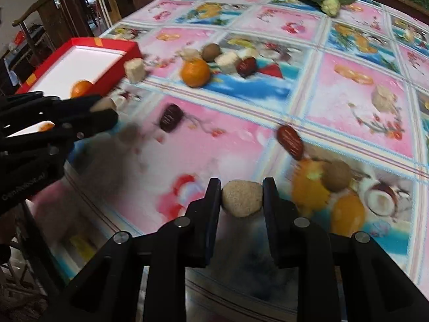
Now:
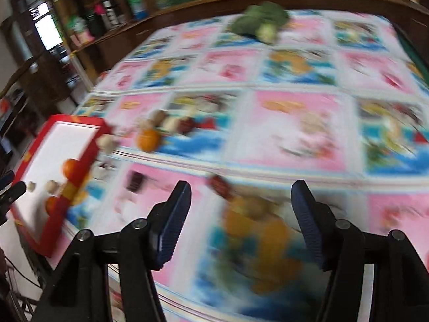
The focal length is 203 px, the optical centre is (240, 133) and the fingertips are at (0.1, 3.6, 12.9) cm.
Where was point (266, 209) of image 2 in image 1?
[346, 180]
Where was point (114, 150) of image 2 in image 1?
[143, 79]
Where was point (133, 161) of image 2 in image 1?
[169, 94]
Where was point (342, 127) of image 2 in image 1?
[408, 114]
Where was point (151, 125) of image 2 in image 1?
[200, 57]
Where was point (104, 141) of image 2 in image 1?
[134, 65]
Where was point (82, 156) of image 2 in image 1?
[99, 80]
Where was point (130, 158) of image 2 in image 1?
[165, 90]
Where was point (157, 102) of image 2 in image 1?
[204, 38]
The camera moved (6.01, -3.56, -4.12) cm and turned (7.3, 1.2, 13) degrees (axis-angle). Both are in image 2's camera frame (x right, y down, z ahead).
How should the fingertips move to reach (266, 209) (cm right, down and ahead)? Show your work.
Same point in image 1: (346, 180)
Lens distortion: too large to triangulate
Depth ~ 18.0 cm
Right of the camera ~ 2.5 cm
Down from the camera ~ 7.1 cm
Offset = (right, down, depth) - fingertips = (2.5, 7.1, 18.0) - (0.1, 3.6, 12.9) = (2.4, 3.5, 5.1) cm
Between the fingers? no
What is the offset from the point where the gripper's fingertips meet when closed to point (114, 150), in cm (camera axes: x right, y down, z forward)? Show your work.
Same point in image 1: (143, 79)
Lens distortion: too large to triangulate
Depth ~ 27.1 cm
Right of the camera ~ -19.6 cm
Down from the camera ~ 2.6 cm
Offset = (right, down, depth) - fingertips = (-19.6, 2.6, 27.1) - (0.1, 3.6, 12.9) = (-19.7, -1.0, 14.2) cm
Between the fingers? no
